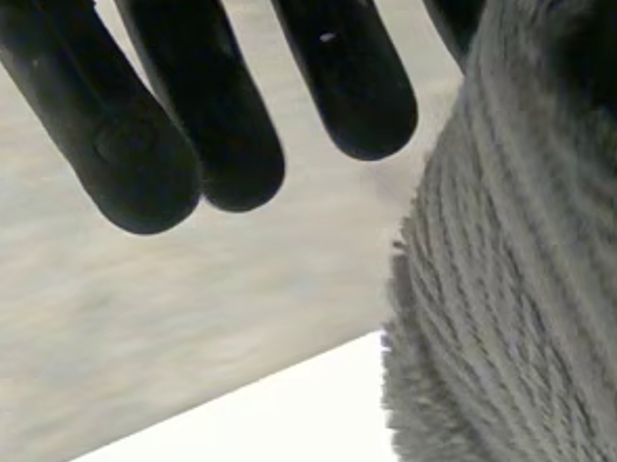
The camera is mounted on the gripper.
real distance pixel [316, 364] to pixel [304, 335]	1.0 in
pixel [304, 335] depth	24.8 in
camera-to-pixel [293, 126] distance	24.3 in
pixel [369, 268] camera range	25.1 in
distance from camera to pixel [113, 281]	23.5 in
